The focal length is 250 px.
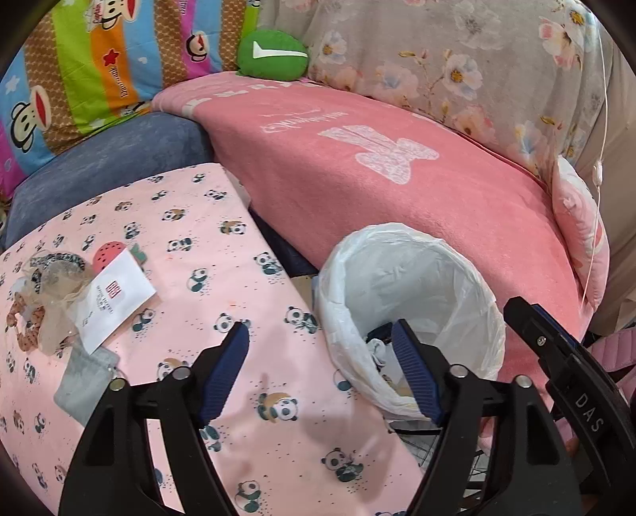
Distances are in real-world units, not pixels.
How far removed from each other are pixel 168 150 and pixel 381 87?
0.86 metres

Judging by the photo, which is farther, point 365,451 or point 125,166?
point 125,166

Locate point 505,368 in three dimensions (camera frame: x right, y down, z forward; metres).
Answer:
(0.366, 0.218, 0.338)

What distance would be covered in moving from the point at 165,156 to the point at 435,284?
0.74 metres

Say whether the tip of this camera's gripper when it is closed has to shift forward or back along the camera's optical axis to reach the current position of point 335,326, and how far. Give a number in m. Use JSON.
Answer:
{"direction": "forward", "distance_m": 0.094}

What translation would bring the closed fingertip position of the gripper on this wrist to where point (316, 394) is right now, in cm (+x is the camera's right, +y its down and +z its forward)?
(-0.2, 8.8, 6.5)

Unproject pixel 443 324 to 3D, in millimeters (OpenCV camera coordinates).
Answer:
(207, 112, 359)

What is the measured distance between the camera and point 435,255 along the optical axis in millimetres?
347

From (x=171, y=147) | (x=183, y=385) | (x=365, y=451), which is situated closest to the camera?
(x=183, y=385)

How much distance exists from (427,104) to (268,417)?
106.6cm

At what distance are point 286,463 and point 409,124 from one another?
0.85 meters

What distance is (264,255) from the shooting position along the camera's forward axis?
0.29 m

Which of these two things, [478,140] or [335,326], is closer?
[335,326]

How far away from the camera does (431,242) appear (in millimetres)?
339

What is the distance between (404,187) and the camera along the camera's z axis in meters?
0.38

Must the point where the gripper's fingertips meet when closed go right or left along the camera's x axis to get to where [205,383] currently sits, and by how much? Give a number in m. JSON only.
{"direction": "left", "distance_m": 0.039}

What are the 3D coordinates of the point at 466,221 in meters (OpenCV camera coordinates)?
(0.249, -0.061, 0.355)

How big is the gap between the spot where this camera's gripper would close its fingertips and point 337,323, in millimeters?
101

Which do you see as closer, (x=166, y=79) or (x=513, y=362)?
(x=513, y=362)

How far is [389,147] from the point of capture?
49.2 cm

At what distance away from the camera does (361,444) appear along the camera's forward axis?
6.58 inches

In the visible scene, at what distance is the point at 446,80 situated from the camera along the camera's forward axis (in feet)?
2.10

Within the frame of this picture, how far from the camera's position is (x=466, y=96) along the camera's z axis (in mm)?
629

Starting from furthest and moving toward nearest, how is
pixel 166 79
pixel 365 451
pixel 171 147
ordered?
pixel 166 79 > pixel 171 147 > pixel 365 451

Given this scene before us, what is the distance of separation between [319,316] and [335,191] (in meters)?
0.25

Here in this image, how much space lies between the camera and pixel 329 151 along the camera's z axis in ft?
1.37

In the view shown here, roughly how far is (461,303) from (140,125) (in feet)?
3.39
